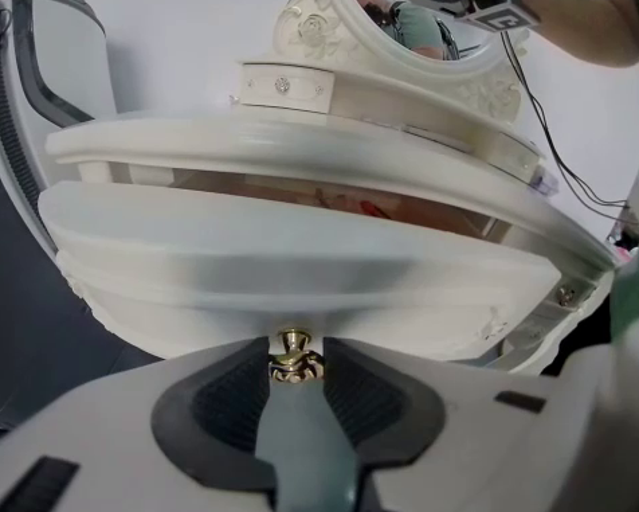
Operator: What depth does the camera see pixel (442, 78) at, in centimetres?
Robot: 35.3 centimetres
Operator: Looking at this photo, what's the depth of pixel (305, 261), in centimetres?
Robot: 9.2 centimetres
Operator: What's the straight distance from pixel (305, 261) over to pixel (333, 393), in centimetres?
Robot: 7.9 centimetres
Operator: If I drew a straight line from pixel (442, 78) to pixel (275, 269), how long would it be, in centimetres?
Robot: 59.6 centimetres
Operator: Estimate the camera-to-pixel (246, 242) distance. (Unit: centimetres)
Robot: 8.6 centimetres
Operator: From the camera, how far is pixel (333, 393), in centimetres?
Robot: 10.6 centimetres
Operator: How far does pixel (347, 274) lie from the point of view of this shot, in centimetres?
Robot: 9.8 centimetres
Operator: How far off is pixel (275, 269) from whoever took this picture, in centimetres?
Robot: 9.2 centimetres
